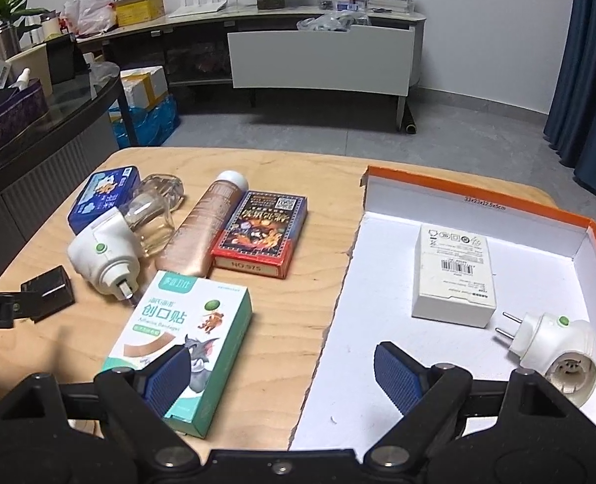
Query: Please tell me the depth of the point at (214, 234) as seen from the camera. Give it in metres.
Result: The camera is 0.297m from the point at (214, 234).
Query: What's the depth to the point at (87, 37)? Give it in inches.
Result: I'd say 46.9in.
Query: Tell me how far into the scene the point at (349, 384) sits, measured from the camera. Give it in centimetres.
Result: Maybe 21.6cm.
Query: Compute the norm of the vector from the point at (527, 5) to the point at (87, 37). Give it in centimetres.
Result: It's about 186.2cm.
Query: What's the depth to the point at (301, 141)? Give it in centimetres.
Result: Close to 125.5cm.
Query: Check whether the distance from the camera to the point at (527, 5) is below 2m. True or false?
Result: True
